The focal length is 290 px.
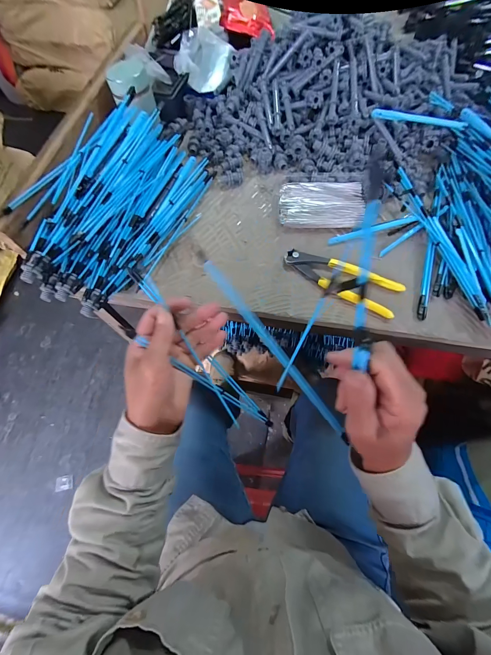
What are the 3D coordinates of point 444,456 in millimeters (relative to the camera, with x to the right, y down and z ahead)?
(444, 287, 657)

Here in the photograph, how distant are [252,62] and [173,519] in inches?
30.98

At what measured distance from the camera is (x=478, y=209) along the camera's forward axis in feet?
1.38

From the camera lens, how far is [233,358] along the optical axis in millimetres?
961

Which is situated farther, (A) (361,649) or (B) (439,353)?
(B) (439,353)

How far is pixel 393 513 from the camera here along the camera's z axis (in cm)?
27.2

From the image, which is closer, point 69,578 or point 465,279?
point 69,578

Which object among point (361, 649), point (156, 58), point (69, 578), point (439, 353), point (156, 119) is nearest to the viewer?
point (361, 649)

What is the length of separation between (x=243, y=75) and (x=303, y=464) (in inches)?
27.71

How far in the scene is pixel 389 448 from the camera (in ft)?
0.79

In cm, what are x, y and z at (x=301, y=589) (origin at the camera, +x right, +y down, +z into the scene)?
(5.0, 23.5, 26.5)

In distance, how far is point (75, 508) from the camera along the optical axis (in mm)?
268

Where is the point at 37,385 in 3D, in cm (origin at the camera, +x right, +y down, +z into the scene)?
(-81.5, 22.8, 115.7)

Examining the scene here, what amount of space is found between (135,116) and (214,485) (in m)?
0.58

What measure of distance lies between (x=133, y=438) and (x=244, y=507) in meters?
0.34

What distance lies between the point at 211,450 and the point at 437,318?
0.40 metres

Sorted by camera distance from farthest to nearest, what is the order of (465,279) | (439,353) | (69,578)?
(439,353) > (465,279) > (69,578)

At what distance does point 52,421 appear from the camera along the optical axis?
1.10 meters

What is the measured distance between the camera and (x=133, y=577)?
0.887ft

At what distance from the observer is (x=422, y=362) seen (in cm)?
74.8

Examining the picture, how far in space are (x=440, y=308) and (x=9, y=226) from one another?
566 mm

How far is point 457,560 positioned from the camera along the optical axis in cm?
23.8

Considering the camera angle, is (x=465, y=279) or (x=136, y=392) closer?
(x=136, y=392)
